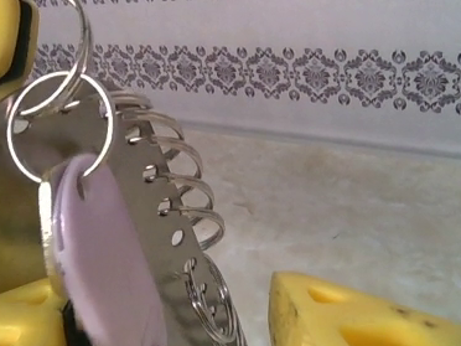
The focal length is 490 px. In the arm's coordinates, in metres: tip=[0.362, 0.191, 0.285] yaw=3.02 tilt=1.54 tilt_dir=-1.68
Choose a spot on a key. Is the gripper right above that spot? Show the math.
Key: at (113, 294)
Going straight down, the gripper lands: below the picture
Gap right in the picture ≈ -0.008 m
Gap up in the picture ≈ -0.009 m (measured parallel to the ground, though from here the point appears above the landing spot)
Picture right, in the arm's axes = (cos(yaw), sin(yaw)) = (cos(3.02), sin(3.02)) = (-0.993, 0.121)
Picture up, in the arm's axes = (-sin(yaw), cos(yaw)) = (-0.121, -0.993)
Move = gap right × picture right + gap up × picture up = -0.008 × (-0.993, 0.121) + (-0.009) × (-0.121, -0.993) = (0.009, 0.008) m
New position = tip + move = (0.362, 0.191) + (0.009, 0.008) = (0.371, 0.199) m
Length of the move = √(0.009² + 0.008²) = 0.012 m
Lined up (within 0.02 m)? 0.012 < 0.02, so yes
